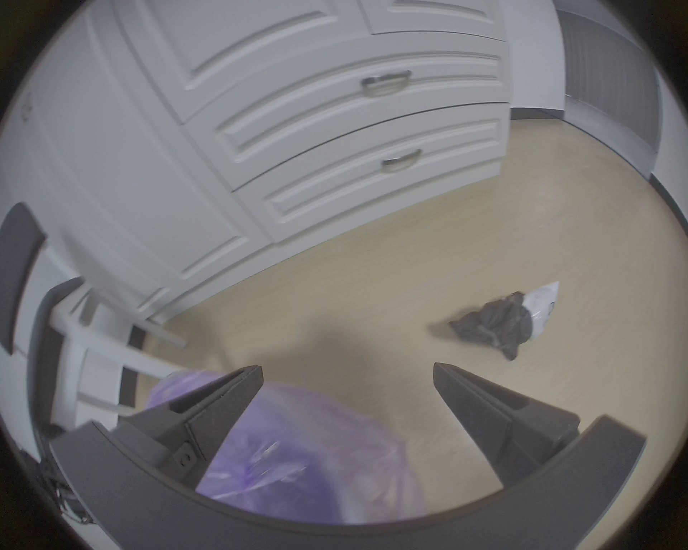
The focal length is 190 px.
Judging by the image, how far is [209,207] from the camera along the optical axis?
373 millimetres

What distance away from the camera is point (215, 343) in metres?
0.490

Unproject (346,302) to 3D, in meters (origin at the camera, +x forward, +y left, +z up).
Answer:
(0.427, -0.006, -0.063)

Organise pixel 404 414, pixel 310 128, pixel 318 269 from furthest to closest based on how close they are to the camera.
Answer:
pixel 318 269, pixel 310 128, pixel 404 414

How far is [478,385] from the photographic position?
5.8cm

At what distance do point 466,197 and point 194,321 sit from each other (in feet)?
3.414

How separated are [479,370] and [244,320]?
0.582 meters

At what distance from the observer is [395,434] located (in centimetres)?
24.9

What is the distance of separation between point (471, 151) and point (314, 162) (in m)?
0.442

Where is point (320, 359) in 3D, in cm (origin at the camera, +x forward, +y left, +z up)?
(37.2, 4.9, -17.8)

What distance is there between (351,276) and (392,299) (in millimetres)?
121

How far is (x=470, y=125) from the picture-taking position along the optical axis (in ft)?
1.139

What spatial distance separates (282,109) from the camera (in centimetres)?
26.8

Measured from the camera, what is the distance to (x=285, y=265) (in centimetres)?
56.9

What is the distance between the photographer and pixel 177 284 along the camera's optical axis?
51.1 centimetres

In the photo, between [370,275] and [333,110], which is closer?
[333,110]

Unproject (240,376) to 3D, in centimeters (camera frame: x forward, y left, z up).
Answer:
(7.4, 4.9, -4.8)

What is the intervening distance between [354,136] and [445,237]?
0.325 m

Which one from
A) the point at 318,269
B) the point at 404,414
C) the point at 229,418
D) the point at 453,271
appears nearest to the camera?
the point at 229,418

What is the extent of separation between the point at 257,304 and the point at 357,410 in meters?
0.397

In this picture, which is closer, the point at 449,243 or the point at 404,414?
the point at 404,414

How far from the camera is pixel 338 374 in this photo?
13.54 inches

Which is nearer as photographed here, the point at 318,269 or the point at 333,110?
the point at 333,110
